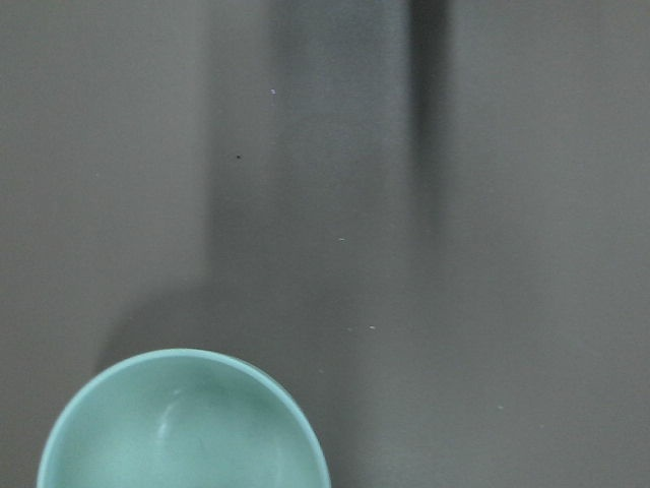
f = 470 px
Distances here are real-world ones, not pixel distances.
I'd like to know the distance between the point at (x=176, y=317) and the point at (x=286, y=223).
Straight line: 85 mm.
camera to the point at (x=176, y=317) distance pls
The camera is 275 mm from the point at (x=176, y=317).
How far does the point at (x=217, y=325) lie from the point of view of this shot?
Estimated at 274 mm.
Let me check the distance from the point at (x=407, y=474) to the point at (x=178, y=113).
248 mm or so.
